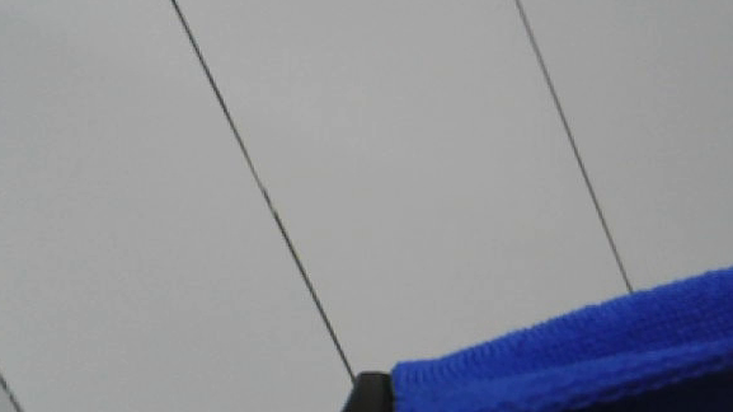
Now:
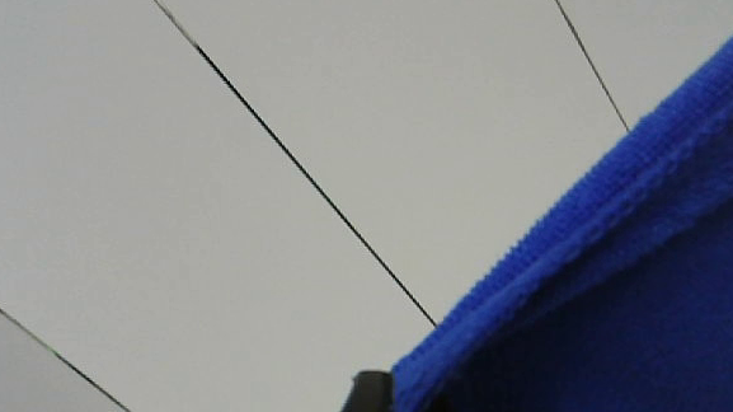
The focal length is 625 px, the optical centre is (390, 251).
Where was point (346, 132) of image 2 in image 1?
[385, 332]
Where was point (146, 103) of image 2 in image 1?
[213, 260]
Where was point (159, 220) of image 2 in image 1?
[184, 368]
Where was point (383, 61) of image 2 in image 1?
[437, 277]
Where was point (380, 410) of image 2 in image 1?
on the gripper
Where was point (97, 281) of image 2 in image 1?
out of view
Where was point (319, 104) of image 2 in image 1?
[368, 300]
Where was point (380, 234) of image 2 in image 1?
out of view
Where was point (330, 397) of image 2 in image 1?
out of view
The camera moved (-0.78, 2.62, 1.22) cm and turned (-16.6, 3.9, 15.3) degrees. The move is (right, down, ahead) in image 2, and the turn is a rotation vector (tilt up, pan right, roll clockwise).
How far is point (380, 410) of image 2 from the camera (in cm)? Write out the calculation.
Same point in image 1: it moves with the camera, so can't triangulate
Estimated depth: about 9.9 cm
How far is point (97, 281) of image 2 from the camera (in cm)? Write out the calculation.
Same point in image 1: out of view, so can't triangulate
Estimated depth: about 76.1 cm
